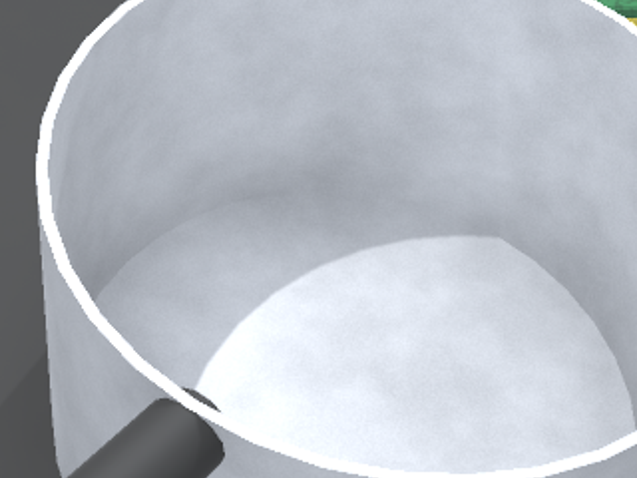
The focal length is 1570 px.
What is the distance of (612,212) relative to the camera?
517mm

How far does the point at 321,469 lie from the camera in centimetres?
36.2

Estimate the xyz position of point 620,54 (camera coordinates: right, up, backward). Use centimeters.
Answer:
(9.3, 5.7, -48.5)

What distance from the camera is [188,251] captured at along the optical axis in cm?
54.4

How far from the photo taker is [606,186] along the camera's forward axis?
515mm

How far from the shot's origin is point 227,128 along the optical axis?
53.1 cm

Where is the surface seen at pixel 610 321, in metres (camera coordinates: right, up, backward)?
(0.100, -0.028, -0.535)

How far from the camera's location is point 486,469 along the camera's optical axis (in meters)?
0.500

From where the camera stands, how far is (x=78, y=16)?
622mm

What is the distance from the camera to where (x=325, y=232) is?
55.8cm

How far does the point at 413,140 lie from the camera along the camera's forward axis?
551mm
